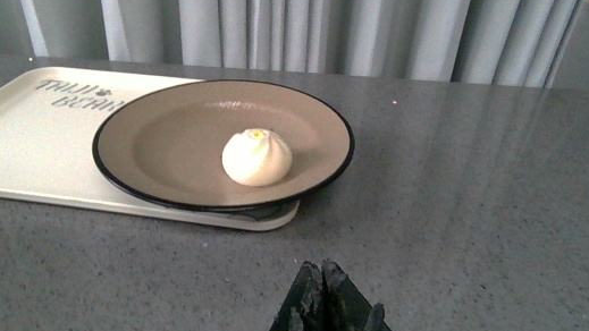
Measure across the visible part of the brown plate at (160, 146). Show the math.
Real span ≈ 21.8 cm
Edge pixels: (93, 145), (353, 145)
Span in pixels = 353 − 93 = 260 px
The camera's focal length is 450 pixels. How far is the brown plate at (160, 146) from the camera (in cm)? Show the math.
Distance = focal length × real span / span in pixels = 450 × 21.8 / 260 = 37.7 cm
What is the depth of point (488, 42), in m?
0.64
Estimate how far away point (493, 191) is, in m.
0.43
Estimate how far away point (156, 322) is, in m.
0.29
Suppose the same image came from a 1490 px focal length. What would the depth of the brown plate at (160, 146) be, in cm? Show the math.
Distance = focal length × real span / span in pixels = 1490 × 21.8 / 260 = 124.9 cm
